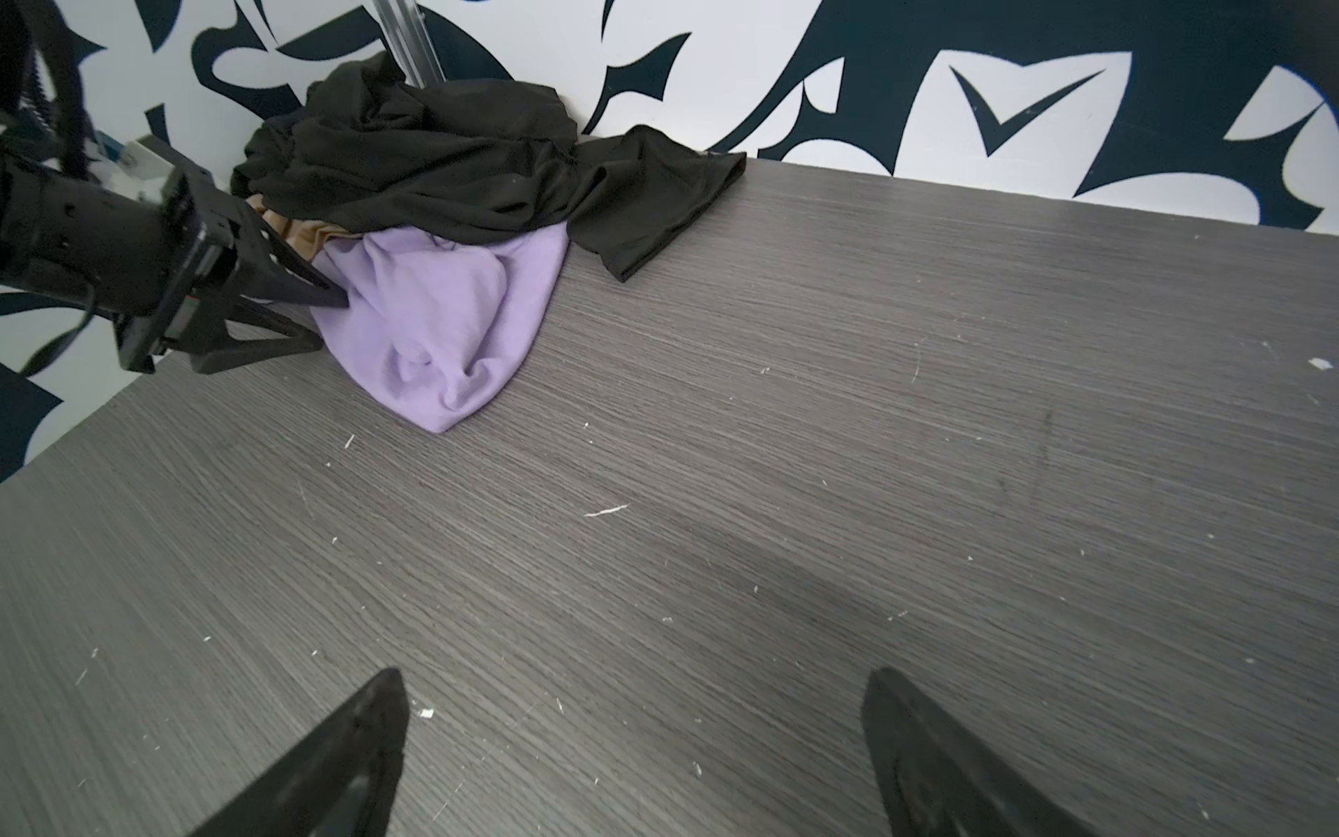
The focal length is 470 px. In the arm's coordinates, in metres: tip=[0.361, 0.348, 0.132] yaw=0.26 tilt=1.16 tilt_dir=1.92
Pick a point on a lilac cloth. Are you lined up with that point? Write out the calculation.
Lilac cloth: pixel (429, 338)
Spot straight below the gripper: (694, 755)
Offset right in the picture ≈ -0.143 m
Offset up in the picture ≈ 0.199 m
Picture right, in the arm's axes = (cos(yaw), sin(yaw)) = (cos(0.26), sin(0.26)) = (0.966, 0.257)
Picture up, in the arm's axes = (-sin(yaw), cos(yaw)) = (-0.257, 0.966)
Move = offset right × picture right + offset up × picture up = -0.143 × (0.966, 0.257) + 0.199 × (-0.257, 0.966) = (-0.189, 0.155) m
Target = tip + move = (0.361, 0.348) + (-0.189, 0.155) = (0.172, 0.503) m
Length of the move = √((-0.189)² + 0.155²) = 0.244 m
Lined up (within 0.02 m)? 0.244 ≥ 0.02, so no
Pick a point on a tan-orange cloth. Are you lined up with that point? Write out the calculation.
Tan-orange cloth: pixel (304, 234)
Spot straight below the gripper: (694, 755)
Offset right in the picture ≈ -0.280 m
Offset up in the picture ≈ 0.326 m
Picture right, in the arm's axes = (cos(yaw), sin(yaw)) = (cos(0.26), sin(0.26)) = (0.966, 0.257)
Picture up, in the arm's axes = (-sin(yaw), cos(yaw)) = (-0.257, 0.966)
Move = offset right × picture right + offset up × picture up = -0.280 × (0.966, 0.257) + 0.326 × (-0.257, 0.966) = (-0.354, 0.243) m
Target = tip + move = (0.361, 0.348) + (-0.354, 0.243) = (0.007, 0.591) m
Length of the move = √((-0.354)² + 0.243²) = 0.429 m
Lined up (within 0.02 m)? 0.429 ≥ 0.02, so no
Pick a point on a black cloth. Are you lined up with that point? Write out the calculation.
Black cloth: pixel (462, 161)
Spot straight below the gripper: (694, 755)
Offset right in the picture ≈ -0.154 m
Offset up in the picture ≈ 0.380 m
Picture right, in the arm's axes = (cos(yaw), sin(yaw)) = (cos(0.26), sin(0.26)) = (0.966, 0.257)
Picture up, in the arm's axes = (-sin(yaw), cos(yaw)) = (-0.257, 0.966)
Move = offset right × picture right + offset up × picture up = -0.154 × (0.966, 0.257) + 0.380 × (-0.257, 0.966) = (-0.246, 0.328) m
Target = tip + move = (0.361, 0.348) + (-0.246, 0.328) = (0.115, 0.676) m
Length of the move = √((-0.246)² + 0.328²) = 0.410 m
Lined up (within 0.02 m)? 0.410 ≥ 0.02, so no
